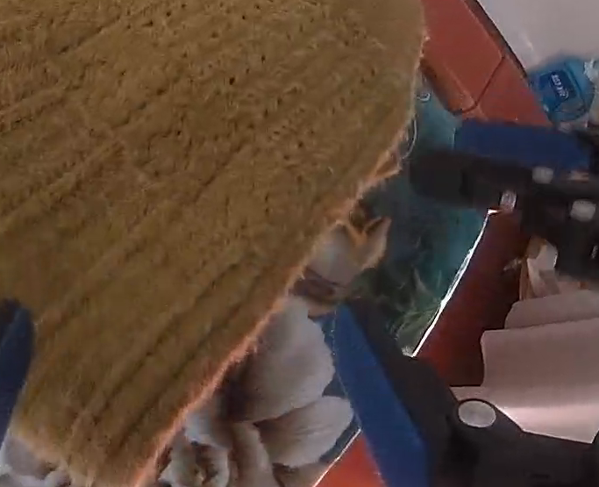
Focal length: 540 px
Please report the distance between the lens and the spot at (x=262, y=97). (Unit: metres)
Maybe 0.17 metres.
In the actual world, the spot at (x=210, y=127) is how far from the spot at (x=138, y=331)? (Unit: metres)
Somewhere around 0.06 metres.
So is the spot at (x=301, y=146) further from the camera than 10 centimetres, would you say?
yep
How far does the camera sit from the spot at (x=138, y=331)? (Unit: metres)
That's 0.14 metres.
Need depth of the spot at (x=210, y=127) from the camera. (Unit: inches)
Roughly 6 inches.
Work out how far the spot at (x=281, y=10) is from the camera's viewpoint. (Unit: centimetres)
18 centimetres, roughly.
